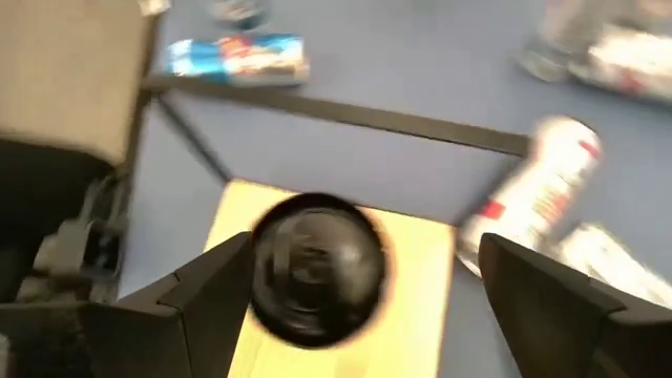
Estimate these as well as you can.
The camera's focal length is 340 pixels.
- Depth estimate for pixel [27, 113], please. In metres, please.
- 1.316 m or so.
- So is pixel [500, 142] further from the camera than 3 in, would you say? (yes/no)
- yes
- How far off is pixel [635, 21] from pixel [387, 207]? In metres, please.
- approx 0.308 m
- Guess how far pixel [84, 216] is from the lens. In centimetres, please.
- 29.5 cm or so.
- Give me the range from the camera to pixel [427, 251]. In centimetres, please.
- Roughly 26.7 cm from the viewpoint.
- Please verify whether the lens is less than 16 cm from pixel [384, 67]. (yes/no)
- no
